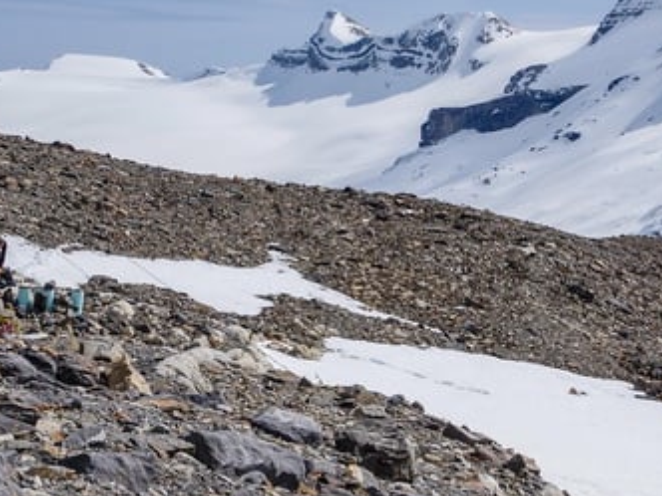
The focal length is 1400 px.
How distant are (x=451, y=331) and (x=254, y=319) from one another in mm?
5707

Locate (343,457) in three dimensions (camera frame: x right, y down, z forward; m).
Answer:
(0.15, 2.20, 14.91)

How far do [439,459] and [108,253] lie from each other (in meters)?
17.9

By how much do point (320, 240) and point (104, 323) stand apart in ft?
49.3

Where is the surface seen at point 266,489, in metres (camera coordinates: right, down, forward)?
(-0.55, 2.07, 12.22)

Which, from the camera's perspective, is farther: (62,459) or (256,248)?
(256,248)

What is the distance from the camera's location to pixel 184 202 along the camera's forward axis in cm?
3931

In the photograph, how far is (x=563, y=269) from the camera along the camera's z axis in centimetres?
3752

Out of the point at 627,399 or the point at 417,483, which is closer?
the point at 417,483

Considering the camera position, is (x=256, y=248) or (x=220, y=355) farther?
(x=256, y=248)

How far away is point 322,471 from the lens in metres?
13.8

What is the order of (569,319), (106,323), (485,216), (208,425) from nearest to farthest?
(208,425) < (106,323) < (569,319) < (485,216)

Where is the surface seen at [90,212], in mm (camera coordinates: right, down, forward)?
(-6099, -925, 36379)

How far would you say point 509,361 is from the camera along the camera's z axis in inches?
1208

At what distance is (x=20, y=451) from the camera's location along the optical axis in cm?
1139

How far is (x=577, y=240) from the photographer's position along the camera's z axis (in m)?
41.5

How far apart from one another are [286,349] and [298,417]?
10.7 meters

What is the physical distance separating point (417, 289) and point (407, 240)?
12.2 ft

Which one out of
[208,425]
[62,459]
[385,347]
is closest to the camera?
[62,459]

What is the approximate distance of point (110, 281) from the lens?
93.8 feet

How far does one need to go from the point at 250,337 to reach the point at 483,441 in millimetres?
7435

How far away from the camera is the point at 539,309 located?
113ft

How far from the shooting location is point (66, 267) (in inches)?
1207
